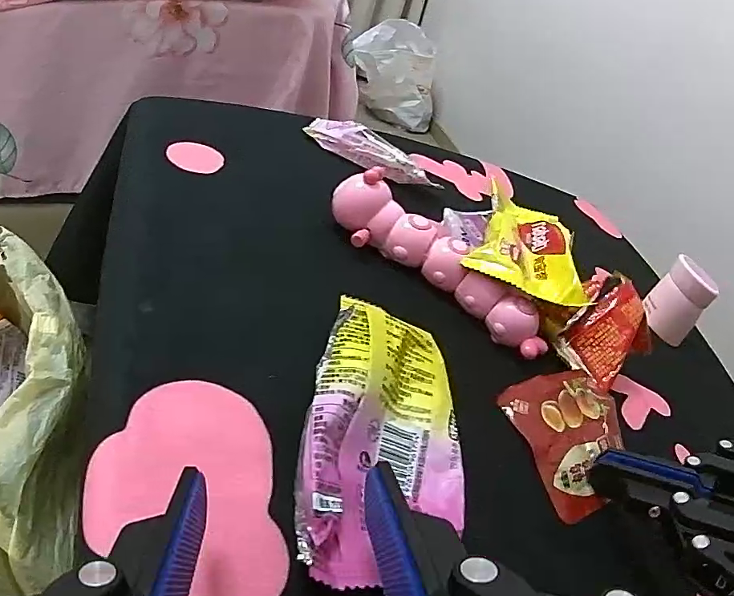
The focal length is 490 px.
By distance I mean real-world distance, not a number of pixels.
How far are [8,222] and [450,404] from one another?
0.63 meters

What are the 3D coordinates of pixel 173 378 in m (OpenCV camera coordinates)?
(-0.071, 0.029, 0.170)

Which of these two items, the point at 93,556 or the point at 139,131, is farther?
the point at 139,131

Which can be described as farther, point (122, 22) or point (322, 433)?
point (122, 22)

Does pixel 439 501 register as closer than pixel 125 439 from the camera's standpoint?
No

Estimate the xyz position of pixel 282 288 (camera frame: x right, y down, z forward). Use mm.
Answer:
(-40, -5, 231)

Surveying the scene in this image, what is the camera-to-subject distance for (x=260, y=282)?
22.8 cm

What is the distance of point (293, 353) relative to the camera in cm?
20.2

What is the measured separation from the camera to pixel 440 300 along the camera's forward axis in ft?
0.90

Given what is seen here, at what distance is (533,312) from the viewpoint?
0.26m

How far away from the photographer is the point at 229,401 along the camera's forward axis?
171 millimetres

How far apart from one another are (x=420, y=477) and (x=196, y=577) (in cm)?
8.8

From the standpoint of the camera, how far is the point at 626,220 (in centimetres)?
100.4

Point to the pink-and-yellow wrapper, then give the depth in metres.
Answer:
(380,428), 0.178 metres

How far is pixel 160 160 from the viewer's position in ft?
0.94

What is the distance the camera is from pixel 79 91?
0.46 meters

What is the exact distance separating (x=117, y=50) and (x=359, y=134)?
0.982 feet

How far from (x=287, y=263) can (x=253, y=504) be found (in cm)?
13.2
